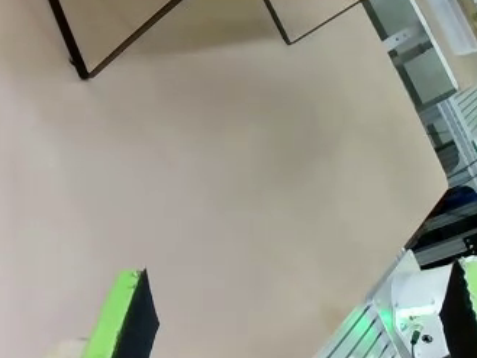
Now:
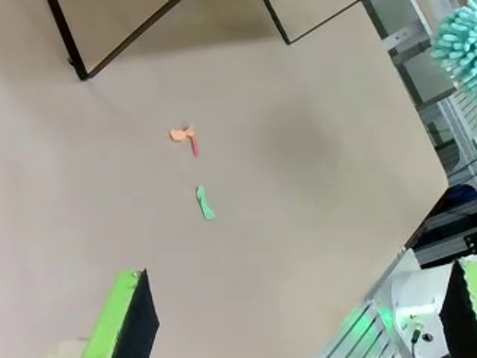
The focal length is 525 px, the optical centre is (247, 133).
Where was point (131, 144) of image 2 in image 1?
[132, 144]
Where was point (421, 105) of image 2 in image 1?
[420, 106]
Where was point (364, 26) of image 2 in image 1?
[364, 27]
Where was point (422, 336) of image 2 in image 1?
[422, 338]
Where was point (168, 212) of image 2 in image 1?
[169, 212]
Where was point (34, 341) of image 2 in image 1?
[34, 341]
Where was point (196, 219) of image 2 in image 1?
[197, 219]
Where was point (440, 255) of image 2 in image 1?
[439, 257]
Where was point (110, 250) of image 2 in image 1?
[111, 250]
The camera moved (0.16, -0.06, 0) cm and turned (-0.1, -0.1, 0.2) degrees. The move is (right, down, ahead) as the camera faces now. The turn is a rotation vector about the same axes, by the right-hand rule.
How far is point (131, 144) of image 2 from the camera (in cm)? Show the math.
Match in image 1: (132, 144)
Lens distortion: small
With the camera's turn undone = (132, 144) rotated by (0.1, 0.1, -0.2) degrees = (133, 143)
Parallax in x = 133 - 131 = 2 px, too small to triangulate
Depth ≈ 50.3 cm
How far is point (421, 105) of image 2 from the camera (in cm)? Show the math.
Match in image 1: (420, 106)
Lens distortion: too large to triangulate
Depth ≈ 205.5 cm
